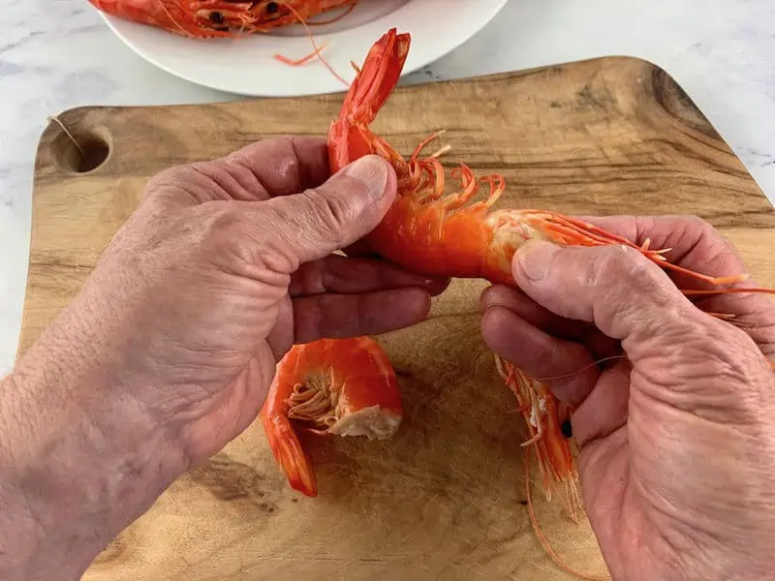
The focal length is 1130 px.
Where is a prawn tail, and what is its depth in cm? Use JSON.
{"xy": [369, 104], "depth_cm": 43.2}
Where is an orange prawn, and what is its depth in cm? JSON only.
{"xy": [328, 401], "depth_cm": 45.2}
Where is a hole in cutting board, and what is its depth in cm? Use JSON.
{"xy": [80, 150], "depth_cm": 52.2}
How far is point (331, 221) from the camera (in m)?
0.384
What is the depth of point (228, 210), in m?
0.372
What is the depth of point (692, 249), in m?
0.426
